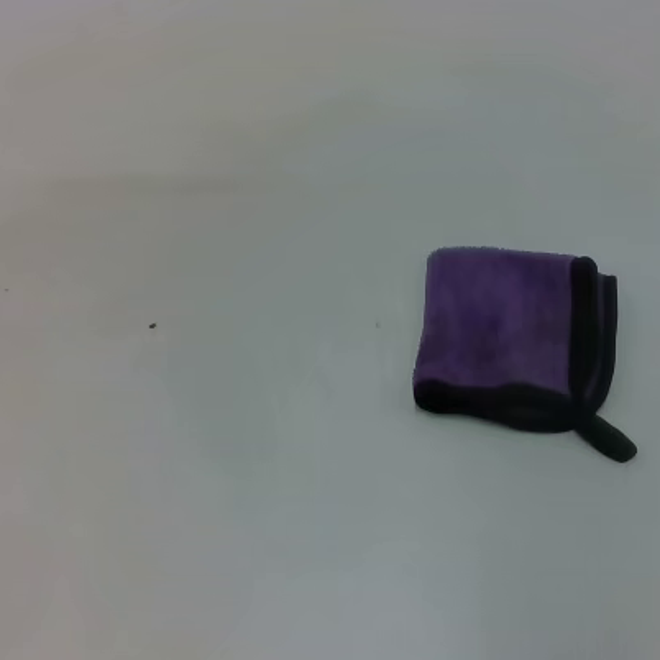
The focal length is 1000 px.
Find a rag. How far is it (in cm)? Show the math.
Location: (509, 335)
Edge pixels: (421, 336), (615, 361)
Span in the image = sqrt((615 - 421)**2 + (361 - 336)**2) = 196 px
Real span ~ 11.2 cm
Depth = focal length * real span / span in the image = 1000 * 11.2 / 196 = 57.1 cm
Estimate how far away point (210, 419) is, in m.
0.558
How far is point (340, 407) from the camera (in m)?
0.563
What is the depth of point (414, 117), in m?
0.691
